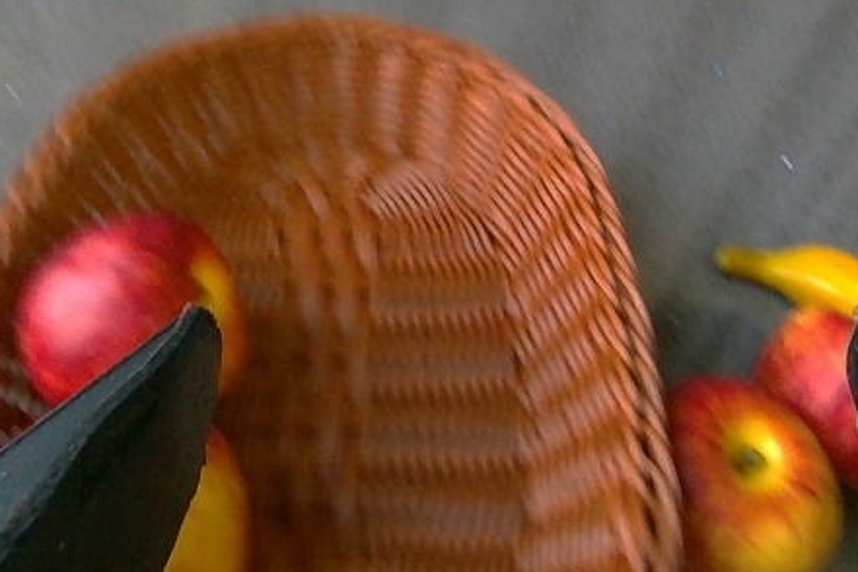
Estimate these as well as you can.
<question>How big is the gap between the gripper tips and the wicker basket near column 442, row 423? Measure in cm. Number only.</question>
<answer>21</answer>
